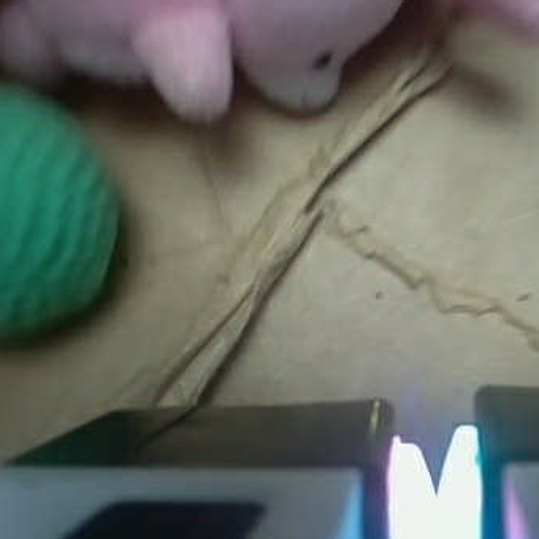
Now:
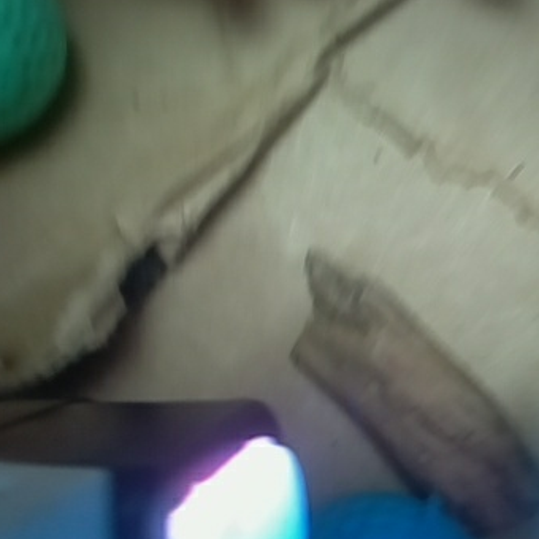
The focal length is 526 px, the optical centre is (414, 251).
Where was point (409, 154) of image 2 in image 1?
[413, 287]
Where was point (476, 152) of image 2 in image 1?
[482, 278]
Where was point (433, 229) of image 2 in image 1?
[444, 364]
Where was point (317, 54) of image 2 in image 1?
[309, 191]
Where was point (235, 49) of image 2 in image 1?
[223, 193]
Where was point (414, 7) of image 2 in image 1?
[406, 128]
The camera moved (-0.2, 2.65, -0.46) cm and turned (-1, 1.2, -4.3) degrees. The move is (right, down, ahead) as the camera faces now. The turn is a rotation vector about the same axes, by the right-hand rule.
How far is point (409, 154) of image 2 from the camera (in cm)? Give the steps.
Match in image 1: (413, 287)
Lens distortion: small
With the camera's turn undone = (413, 287) rotated by (1, -1.2, 4.3) degrees = (400, 277)
Shift in y = 277 − 154 = 123 px
Pixels from centre = 277 − 251 = 26 px
Depth = (focal length × move down − pixels from centre × move ahead) / shift = (526 × 2.65 − 26 × (-0.46)) / 123 = (1393.9 − (-11.96)) / 123 = 1405.86 / 123 = 11.4 cm
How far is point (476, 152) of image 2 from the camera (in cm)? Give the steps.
Match in image 1: (482, 278)
Lens distortion: small
With the camera's turn undone = (482, 278) rotated by (1, -1.2, 4.3) degrees = (469, 273)
Shift in y = 273 − 152 = 121 px
Pixels from centre = 273 − 251 = 22 px
Depth = (focal length × move down − pixels from centre × move ahead) / shift = (526 × 2.65 − 22 × (-0.46)) / 121 = (1393.9 − (-10.12)) / 121 = 1404.02 / 121 = 11.6 cm
